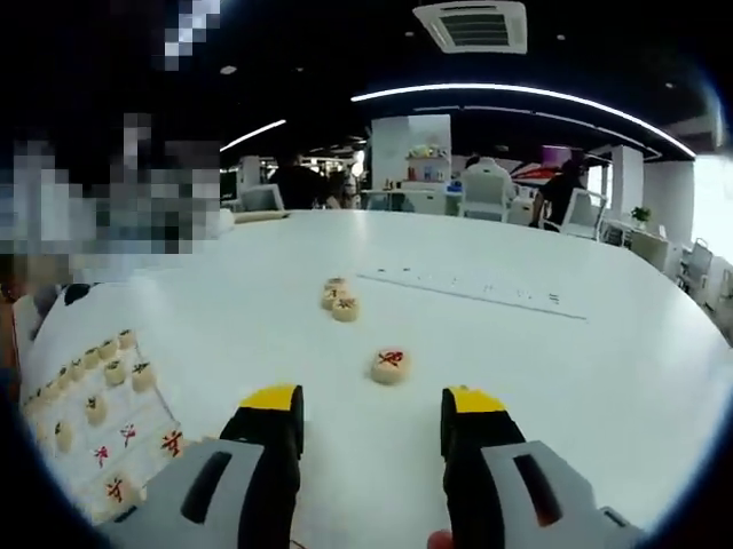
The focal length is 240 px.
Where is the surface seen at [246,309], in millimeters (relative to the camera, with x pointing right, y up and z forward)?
(-136, -36, 239)

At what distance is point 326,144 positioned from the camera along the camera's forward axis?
4.652 meters

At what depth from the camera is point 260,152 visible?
4.506 m

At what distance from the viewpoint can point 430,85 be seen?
286.2 cm

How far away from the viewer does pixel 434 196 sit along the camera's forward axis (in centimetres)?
289.7

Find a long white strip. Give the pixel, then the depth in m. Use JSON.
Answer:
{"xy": [470, 292], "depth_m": 0.263}

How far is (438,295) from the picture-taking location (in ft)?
0.851

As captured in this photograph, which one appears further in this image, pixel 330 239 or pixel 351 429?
pixel 330 239

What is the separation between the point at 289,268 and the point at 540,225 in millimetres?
2174

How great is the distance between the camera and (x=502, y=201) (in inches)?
78.43

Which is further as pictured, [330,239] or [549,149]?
[549,149]

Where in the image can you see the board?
(143, 418)

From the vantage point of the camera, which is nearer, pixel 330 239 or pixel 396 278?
pixel 396 278

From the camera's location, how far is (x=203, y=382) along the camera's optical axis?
0.135 m

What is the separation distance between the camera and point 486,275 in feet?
1.012

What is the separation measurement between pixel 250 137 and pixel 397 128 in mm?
3296

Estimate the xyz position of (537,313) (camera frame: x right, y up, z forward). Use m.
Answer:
(0.175, -0.040, 0.209)

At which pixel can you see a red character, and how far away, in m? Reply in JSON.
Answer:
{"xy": [391, 365], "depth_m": 0.148}

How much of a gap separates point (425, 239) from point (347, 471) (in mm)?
450

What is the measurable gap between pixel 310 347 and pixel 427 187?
12.237 ft
